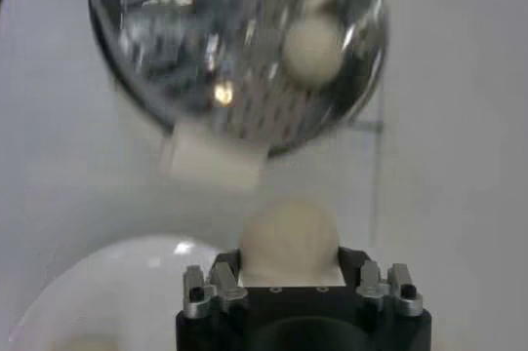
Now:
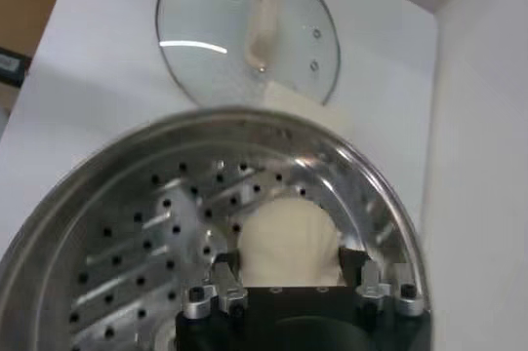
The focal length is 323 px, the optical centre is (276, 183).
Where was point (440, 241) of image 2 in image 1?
[398, 68]
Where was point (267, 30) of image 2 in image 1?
out of view
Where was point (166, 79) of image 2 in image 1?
out of view
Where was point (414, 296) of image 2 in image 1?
on the gripper
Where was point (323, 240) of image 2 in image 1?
moved
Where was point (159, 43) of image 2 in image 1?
out of view
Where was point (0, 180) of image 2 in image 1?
out of view
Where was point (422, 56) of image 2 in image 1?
out of view
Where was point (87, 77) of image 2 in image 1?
out of view
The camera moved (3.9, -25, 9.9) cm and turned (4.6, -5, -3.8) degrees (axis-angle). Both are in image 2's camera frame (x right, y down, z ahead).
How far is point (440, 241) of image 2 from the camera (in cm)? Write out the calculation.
Match in image 1: (398, 68)
Lens distortion: small
With the camera's turn undone = (398, 68) rotated by (-4.6, 5, 3.8) degrees = (435, 102)
Parallax in y = 102 − 241 = -139 px
Pixels from centre = 102 − 183 = -81 px
Depth = (focal length × move down − pixels from centre × move ahead) ÷ parallax = (323 × (-25) − (-81) × 9.9) ÷ (-139) = (-8075 − (-801.9)) ÷ (-139) = -7273.1 ÷ (-139) = 52.3 cm
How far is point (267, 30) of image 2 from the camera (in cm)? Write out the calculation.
Match in image 1: out of view, so can't triangulate
Estimated depth ≈ 42.8 cm
